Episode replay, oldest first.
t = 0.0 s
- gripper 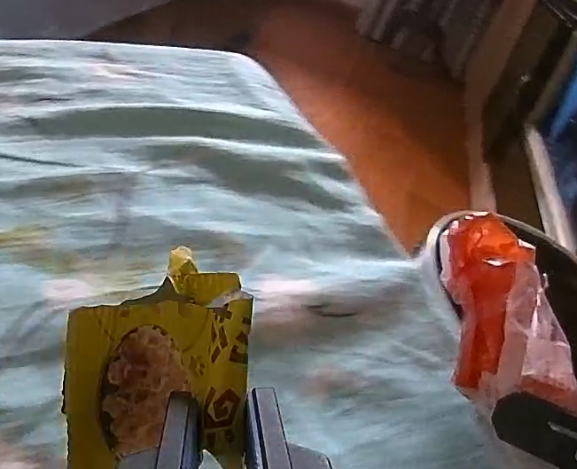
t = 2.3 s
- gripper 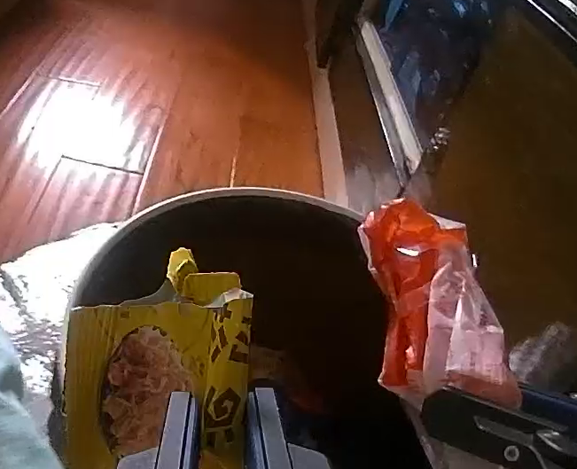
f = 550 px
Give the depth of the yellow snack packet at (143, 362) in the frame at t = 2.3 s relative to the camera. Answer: 11.8 centimeters
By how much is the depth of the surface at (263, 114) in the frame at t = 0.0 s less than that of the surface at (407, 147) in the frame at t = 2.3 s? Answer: 37.9 centimeters
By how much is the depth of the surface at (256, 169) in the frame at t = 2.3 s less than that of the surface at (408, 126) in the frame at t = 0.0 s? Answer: 61.5 centimeters
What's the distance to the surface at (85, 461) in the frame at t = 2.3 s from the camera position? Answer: 11.5 centimeters
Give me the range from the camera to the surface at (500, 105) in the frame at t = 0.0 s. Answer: 141.8 centimeters
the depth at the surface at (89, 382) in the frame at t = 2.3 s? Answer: 11.6 centimeters
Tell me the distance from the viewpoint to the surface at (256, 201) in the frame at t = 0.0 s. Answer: 28.4 centimeters
